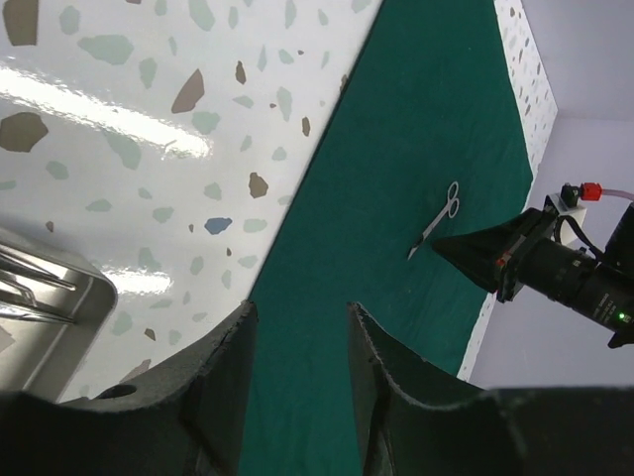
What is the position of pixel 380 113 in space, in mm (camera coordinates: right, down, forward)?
(50, -112, 337)

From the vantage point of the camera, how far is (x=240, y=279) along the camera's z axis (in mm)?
270

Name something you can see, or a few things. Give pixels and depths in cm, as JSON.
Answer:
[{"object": "metal tray", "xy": [59, 317], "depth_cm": 18.3}]

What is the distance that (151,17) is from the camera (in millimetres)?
182

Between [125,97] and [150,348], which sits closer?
[125,97]

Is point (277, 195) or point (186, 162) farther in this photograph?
point (277, 195)

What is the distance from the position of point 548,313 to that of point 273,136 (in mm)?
788

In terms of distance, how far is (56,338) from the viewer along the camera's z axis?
0.188 meters

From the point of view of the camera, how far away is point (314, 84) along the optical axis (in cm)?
27.3

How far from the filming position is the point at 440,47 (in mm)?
381

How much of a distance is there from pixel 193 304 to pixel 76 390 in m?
0.075

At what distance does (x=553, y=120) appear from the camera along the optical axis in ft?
2.685

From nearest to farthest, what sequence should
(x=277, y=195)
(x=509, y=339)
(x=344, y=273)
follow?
(x=277, y=195), (x=344, y=273), (x=509, y=339)

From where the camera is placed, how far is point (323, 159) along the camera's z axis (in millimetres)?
297

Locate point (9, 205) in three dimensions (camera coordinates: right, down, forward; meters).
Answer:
(-0.132, -0.015, 0.161)

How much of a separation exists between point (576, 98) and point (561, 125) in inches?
4.55

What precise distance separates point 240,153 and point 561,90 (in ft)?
2.423

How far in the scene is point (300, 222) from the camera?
297 mm
